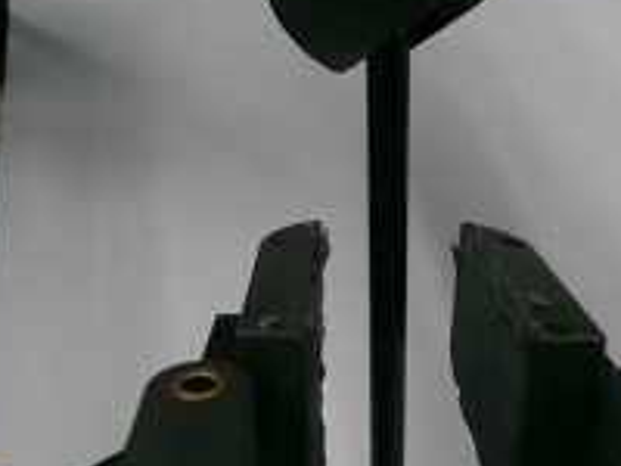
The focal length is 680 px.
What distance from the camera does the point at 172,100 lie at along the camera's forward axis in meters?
0.284

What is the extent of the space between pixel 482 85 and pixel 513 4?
64mm

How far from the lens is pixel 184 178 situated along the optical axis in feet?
0.839

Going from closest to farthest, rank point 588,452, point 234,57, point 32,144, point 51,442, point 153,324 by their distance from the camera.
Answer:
point 588,452 < point 51,442 < point 153,324 < point 32,144 < point 234,57

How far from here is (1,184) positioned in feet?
0.843

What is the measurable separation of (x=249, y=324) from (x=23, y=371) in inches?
6.13

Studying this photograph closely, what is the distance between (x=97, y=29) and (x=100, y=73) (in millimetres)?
34

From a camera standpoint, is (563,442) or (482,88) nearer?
(563,442)

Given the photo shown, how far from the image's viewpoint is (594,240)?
232mm

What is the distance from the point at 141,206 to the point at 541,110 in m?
0.164

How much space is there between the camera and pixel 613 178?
25.0 centimetres

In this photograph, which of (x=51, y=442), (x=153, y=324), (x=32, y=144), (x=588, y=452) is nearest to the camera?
(x=588, y=452)

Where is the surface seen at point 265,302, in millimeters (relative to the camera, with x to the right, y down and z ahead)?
(-5, 8, 82)

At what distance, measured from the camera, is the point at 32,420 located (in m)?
0.197

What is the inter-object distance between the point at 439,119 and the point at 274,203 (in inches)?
3.10

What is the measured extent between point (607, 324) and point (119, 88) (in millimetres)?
213

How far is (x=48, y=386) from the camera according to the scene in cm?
20.4

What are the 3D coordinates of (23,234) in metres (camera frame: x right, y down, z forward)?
(-0.102, 0.000, 0.241)

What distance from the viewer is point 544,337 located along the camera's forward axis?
7.1cm

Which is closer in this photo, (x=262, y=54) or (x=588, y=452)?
(x=588, y=452)

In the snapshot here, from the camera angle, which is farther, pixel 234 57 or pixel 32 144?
pixel 234 57

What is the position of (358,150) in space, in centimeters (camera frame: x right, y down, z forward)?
(1.9, -3.2, 26.1)

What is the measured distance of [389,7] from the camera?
7.3cm
